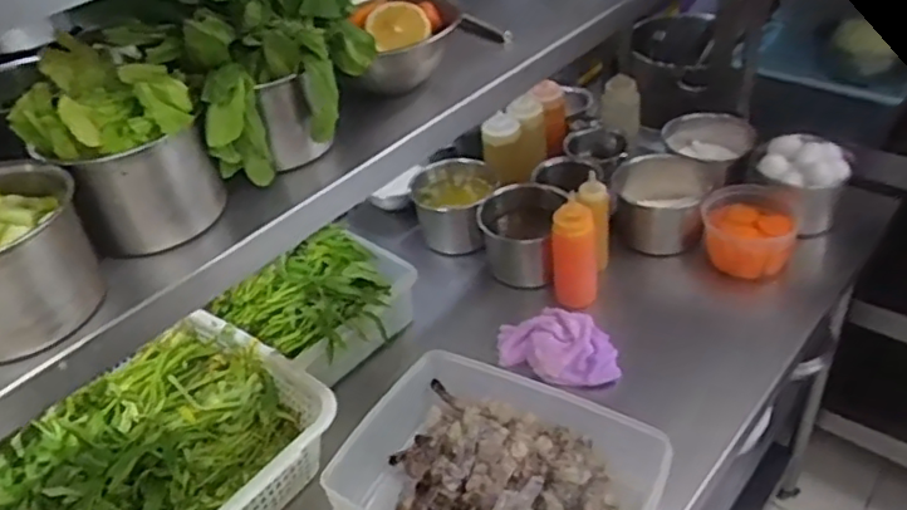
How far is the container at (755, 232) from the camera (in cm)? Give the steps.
Edge pixels: (703, 230), (797, 230)
Physical span ≈ 14.4 cm
Apparent span = 797 − 703 = 94 px
Focal length ≈ 740 px
Distance = focal length × physical span ÷ apparent span = 740 × 14.4 ÷ 94 = 113.4 cm
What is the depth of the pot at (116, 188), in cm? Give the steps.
Edge pixels: (27, 151), (201, 133)
Physical span ≈ 13.0 cm
Apparent span = √((201 − 27)² + (151 − 133)²) = 175 px
Distance = focal length × physical span ÷ apparent span = 740 × 13.0 ÷ 175 = 55.0 cm
